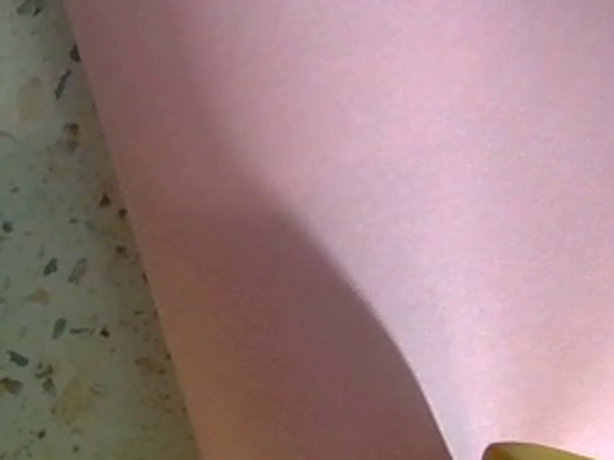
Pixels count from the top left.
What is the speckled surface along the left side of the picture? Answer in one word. Floor
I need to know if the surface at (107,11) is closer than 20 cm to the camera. yes
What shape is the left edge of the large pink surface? It is a nearly straight, slanted line.
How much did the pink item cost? I can't tell its price from the photo.
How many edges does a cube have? Twelve edges
